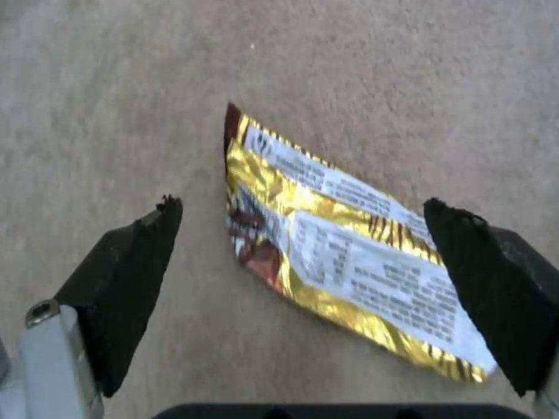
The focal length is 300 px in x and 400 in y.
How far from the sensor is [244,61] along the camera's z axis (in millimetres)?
221

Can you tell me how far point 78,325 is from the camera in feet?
0.23

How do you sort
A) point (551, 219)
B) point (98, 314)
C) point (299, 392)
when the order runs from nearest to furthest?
point (98, 314) → point (299, 392) → point (551, 219)

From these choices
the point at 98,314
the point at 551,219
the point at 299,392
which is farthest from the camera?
the point at 551,219

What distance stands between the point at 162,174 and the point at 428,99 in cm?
19.6

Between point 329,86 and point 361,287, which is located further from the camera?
point 329,86

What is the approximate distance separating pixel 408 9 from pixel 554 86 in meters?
0.12

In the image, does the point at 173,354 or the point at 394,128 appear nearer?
the point at 173,354

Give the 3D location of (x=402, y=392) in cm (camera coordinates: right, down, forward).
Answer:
(6.8, 7.6, 16.4)

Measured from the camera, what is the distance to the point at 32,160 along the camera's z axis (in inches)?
7.41

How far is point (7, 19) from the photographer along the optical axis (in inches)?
8.60

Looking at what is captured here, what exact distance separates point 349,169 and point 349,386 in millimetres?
101

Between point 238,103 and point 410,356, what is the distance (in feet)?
0.53

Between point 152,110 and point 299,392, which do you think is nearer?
point 299,392

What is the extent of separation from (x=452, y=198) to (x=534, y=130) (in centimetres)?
8.7

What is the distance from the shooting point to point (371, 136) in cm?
21.0

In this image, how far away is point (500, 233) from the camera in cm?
9.1

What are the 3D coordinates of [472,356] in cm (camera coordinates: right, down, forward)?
(10.6, 6.0, 16.2)

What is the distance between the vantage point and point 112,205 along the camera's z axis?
18.3cm

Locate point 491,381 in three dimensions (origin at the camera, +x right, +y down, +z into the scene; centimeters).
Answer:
(12.1, 7.4, 16.8)

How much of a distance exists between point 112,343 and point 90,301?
0.01 m

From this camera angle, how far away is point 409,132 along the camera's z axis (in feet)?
0.70

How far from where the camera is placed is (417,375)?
167mm
